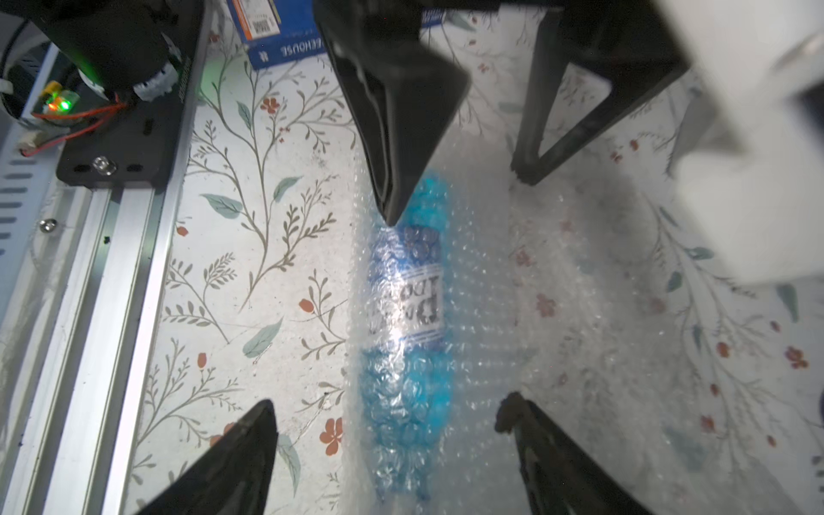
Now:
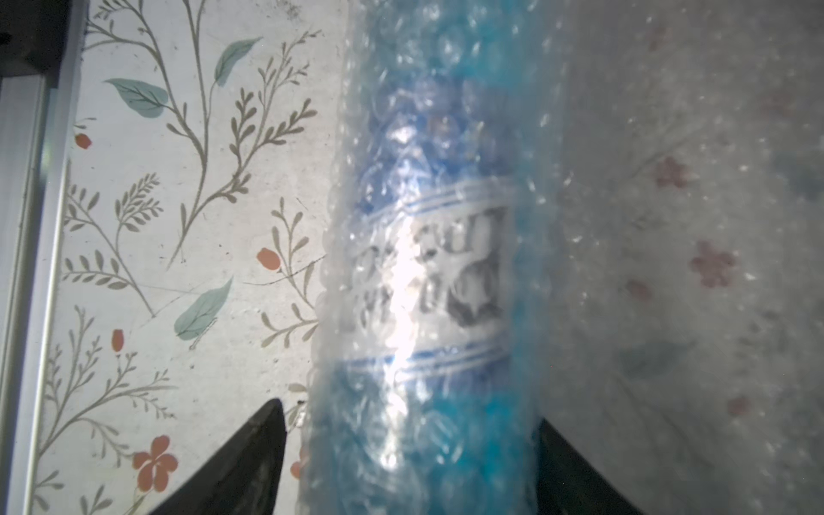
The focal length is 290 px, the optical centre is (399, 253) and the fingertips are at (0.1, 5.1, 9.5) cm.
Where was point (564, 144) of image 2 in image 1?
[468, 249]
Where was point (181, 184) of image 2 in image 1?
[250, 260]
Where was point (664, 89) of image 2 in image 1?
[517, 216]
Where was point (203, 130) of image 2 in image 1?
[265, 227]
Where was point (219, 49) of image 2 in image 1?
[276, 181]
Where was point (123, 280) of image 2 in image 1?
[207, 320]
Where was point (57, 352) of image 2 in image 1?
[156, 370]
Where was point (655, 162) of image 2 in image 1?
[515, 252]
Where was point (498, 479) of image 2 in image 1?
[448, 384]
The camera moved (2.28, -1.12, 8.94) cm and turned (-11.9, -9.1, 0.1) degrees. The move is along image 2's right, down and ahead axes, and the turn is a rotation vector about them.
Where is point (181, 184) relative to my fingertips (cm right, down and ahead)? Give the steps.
Same point in image 1: (250, 260)
Lens distortion: small
Corrected for the turn = (250, 260) rotated by (11.9, 9.1, -0.1) degrees = (302, 201)
Shift in x = 302 - 181 = 121 px
Pixels from centre = 302 - 399 = -97 px
Depth = (focal length * move right - pixels from centre * move ahead) / shift = (290 * 2.28 - (-97) * 8.94) / 121 = (661.2 - (-867.18)) / 121 = 1528.38 / 121 = 12.6 cm
Right of the camera: about -9.5 cm
Down from the camera: about -2.8 cm
From the fingertips = (right, down, depth) - fingertips = (-9.5, -2.8, 12.6) - (0.1, 5.1, 9.5) = (-9.6, -7.9, 3.1) cm
Would closing now pinch that exact spot? no
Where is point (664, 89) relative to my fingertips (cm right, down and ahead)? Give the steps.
Same point in image 1: (517, 216)
Lens distortion: small
Corrected for the turn = (517, 216) rotated by (11.9, 9.1, -0.1) degrees = (583, 146)
Shift in x = 583 - 664 = -81 px
Pixels from centre = 583 - 399 = 184 px
Depth = (focal length * move right - pixels from centre * move ahead) / shift = (290 * 2.28 - 184 * 8.94) / (-81) = (661.2 - 1644.96) / (-81) = -983.76 / (-81) = 12.1 cm
Right of the camera: about 11.1 cm
Down from the camera: about -6.4 cm
From the fingertips = (right, down, depth) - fingertips = (11.1, -6.4, 12.1) - (0.1, 5.1, 9.5) = (11.0, -11.5, 2.6) cm
Would closing now pinch that exact spot? no
